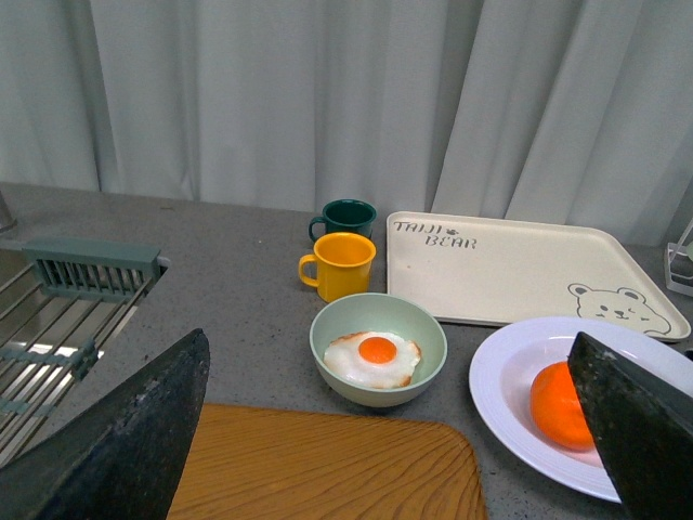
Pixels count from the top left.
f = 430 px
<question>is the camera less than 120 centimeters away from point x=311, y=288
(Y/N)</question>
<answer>Y</answer>
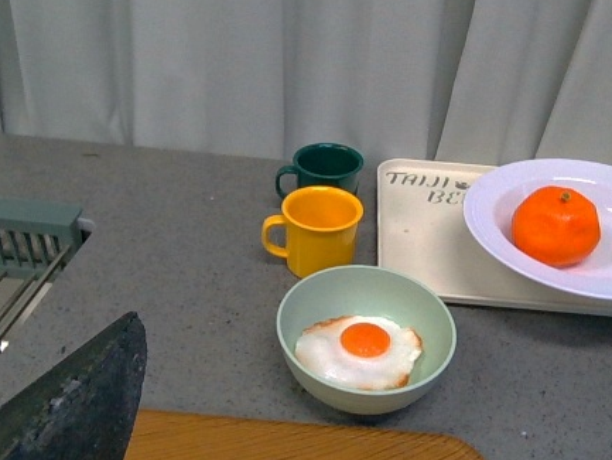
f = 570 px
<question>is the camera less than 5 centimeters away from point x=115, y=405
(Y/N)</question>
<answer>N</answer>
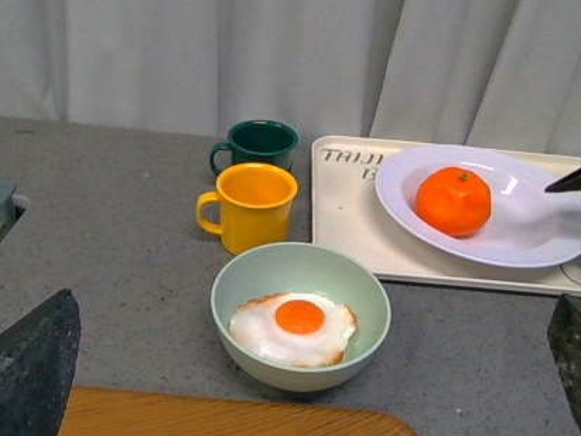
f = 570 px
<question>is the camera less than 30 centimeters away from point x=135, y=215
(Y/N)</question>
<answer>N</answer>
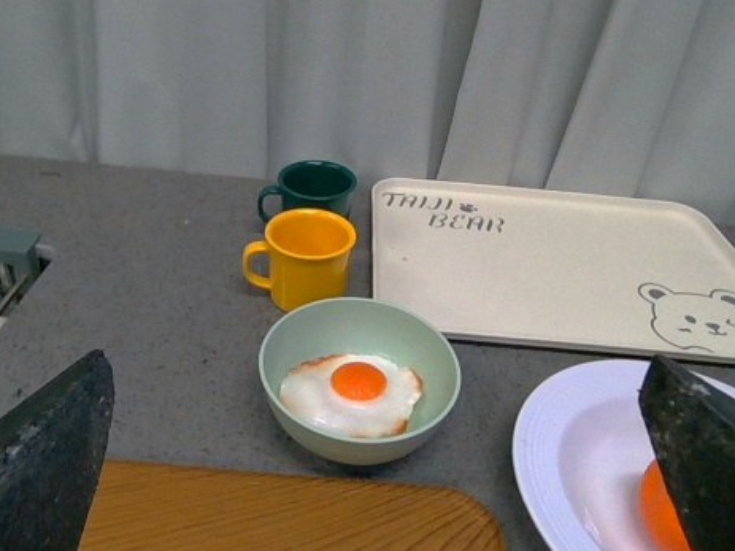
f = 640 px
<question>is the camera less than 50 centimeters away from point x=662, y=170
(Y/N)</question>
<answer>N</answer>
